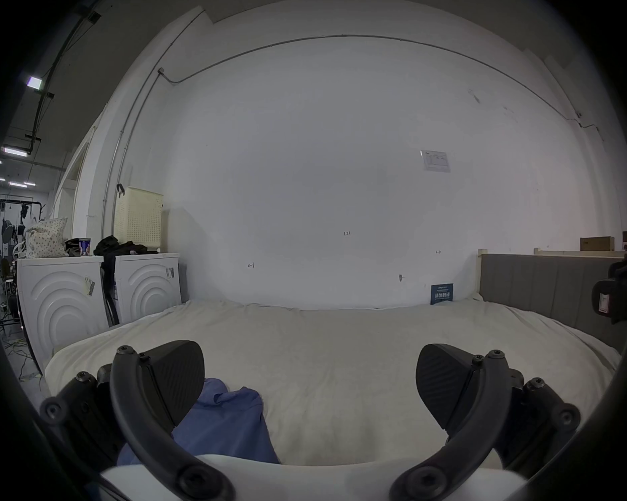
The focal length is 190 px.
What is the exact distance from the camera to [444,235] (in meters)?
1.067

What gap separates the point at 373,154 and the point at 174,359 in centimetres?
135.5

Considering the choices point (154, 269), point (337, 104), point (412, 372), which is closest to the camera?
point (412, 372)

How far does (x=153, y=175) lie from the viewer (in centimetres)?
144.4

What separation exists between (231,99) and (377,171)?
1476mm

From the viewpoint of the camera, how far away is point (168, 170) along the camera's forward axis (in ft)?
4.596

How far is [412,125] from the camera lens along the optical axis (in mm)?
1080

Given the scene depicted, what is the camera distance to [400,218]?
1112 millimetres

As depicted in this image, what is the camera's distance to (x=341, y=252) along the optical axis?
1167mm

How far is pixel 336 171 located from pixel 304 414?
123.3 centimetres

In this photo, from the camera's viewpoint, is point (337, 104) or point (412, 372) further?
point (337, 104)

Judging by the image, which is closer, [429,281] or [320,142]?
[429,281]

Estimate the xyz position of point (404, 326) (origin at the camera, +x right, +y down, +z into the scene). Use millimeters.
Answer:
(410, 341, 754)

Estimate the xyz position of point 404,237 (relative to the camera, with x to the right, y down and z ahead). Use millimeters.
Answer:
(569, -82, 1110)

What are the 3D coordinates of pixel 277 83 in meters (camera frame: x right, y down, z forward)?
(-0.313, -1.460, 1.219)

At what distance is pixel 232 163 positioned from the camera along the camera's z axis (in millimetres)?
1280

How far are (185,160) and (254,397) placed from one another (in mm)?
1856

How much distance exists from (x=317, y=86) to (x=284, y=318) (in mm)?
1712

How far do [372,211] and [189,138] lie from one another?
1777 mm

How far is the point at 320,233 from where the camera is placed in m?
1.186

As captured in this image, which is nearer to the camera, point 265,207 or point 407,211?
point 407,211

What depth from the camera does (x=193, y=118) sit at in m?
1.360

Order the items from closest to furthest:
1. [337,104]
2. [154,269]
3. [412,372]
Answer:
[412,372] → [154,269] → [337,104]
